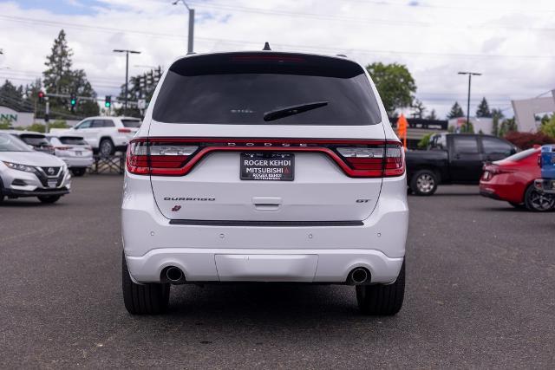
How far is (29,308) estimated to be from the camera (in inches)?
243

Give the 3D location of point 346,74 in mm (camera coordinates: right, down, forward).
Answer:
(469, -750, 5469)

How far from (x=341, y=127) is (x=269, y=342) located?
1468 millimetres

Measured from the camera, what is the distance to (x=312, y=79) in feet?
17.7

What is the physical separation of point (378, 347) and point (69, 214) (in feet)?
35.2

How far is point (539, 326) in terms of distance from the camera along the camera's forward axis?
582 cm

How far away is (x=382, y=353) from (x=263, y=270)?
900 millimetres

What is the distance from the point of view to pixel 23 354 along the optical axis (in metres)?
4.82

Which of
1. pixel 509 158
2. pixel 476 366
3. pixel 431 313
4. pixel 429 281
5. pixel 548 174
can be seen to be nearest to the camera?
pixel 476 366

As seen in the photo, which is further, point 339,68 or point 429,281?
point 429,281

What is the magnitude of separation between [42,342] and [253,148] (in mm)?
1838

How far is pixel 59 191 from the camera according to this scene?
16750 millimetres

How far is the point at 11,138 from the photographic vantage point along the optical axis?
17328mm

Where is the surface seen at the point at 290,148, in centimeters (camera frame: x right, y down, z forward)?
(8, -23, 506)

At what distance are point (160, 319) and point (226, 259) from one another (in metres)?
1.16

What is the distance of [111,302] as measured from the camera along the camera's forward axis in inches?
255

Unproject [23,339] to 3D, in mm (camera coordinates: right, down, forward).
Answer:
(-1647, 1002, 5215)

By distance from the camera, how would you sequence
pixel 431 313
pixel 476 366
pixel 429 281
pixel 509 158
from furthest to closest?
pixel 509 158 > pixel 429 281 > pixel 431 313 > pixel 476 366

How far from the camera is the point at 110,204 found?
58.7 feet

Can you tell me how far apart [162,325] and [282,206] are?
4.47 ft

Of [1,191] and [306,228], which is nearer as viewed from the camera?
[306,228]

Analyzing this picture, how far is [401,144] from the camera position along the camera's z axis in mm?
5281
